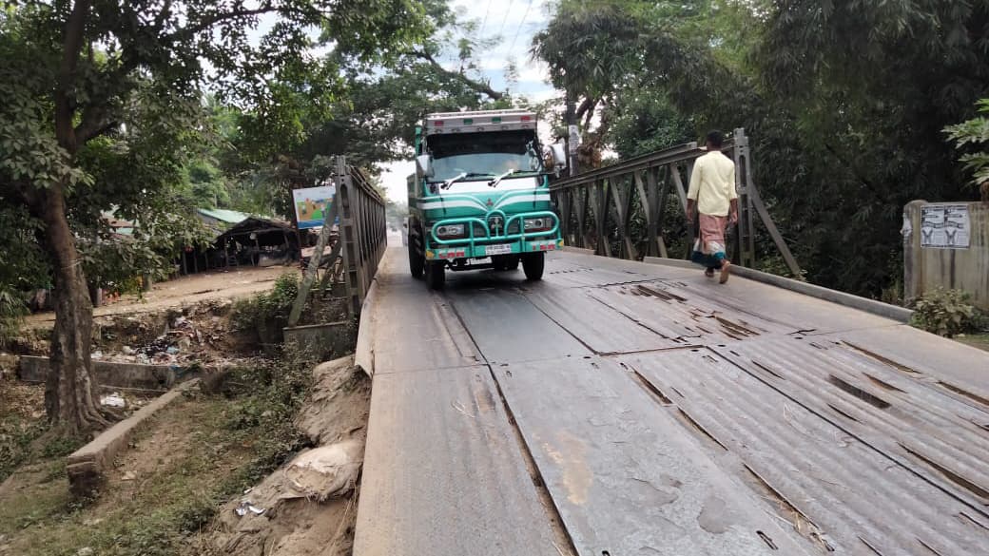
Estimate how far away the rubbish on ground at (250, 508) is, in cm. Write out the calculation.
Opposite edges: (234, 511), (266, 509)
Actual size ≈ 20.0 cm
Size in the image = √((266 - 234)² + (511 - 509)²) = 32 px
Focal length ≈ 640 px
Depth = focal length · actual size / size in the image = 640 · 20.0 / 32 = 400.0 cm
